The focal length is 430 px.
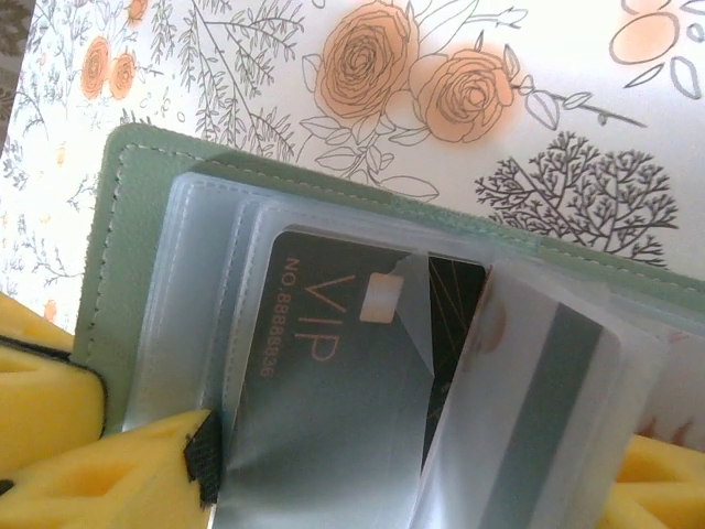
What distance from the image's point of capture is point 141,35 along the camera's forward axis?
0.235 metres

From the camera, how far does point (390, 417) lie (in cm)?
8.3

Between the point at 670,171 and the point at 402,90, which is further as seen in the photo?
the point at 402,90

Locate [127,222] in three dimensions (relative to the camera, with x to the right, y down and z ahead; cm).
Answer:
(-3.9, -0.7, 7.3)

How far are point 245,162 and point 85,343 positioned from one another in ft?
0.143

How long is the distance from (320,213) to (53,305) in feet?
0.950

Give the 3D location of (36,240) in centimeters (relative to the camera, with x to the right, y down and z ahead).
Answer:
(-23.3, -1.7, 31.1)

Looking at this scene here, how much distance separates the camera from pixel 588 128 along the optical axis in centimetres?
10.2

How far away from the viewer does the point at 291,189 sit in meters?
0.075

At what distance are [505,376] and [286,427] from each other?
0.132 feet

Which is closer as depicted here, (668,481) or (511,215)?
(668,481)

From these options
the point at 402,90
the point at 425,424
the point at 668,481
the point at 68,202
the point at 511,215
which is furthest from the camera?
the point at 68,202

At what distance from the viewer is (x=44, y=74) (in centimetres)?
32.1

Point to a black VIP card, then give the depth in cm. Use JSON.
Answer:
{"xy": [332, 364], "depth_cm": 7.8}

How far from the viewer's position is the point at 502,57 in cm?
11.5

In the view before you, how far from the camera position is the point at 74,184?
0.277 m

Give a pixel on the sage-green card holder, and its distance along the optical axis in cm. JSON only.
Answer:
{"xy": [139, 209], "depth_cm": 7.3}

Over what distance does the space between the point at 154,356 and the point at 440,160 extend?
3.54 inches

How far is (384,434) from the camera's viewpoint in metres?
0.084
